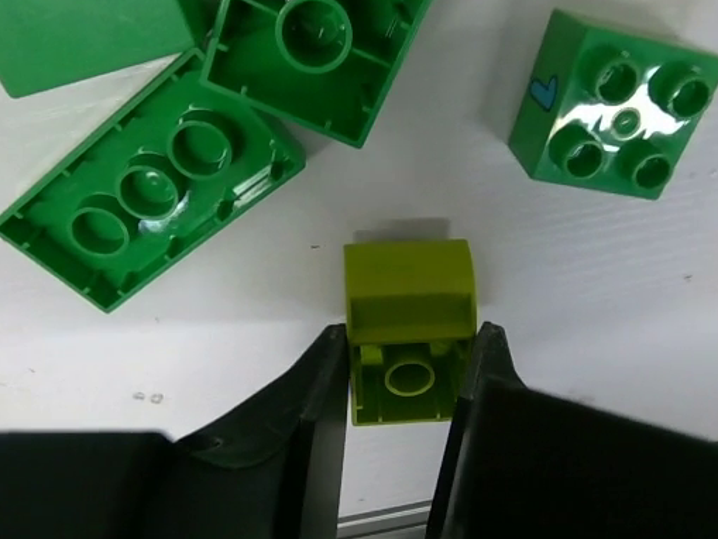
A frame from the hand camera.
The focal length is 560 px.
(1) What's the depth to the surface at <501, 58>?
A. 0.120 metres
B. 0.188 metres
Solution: A.
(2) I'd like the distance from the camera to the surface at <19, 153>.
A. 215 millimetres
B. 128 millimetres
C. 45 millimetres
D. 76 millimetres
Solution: B.
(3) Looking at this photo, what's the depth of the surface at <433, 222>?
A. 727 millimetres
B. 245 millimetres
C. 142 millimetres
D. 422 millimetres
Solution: C.
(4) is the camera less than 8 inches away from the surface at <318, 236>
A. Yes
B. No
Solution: A.
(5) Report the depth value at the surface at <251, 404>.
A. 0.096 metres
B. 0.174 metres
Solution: A.
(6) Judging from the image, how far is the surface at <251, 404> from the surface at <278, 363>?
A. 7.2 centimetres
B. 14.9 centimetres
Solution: A.
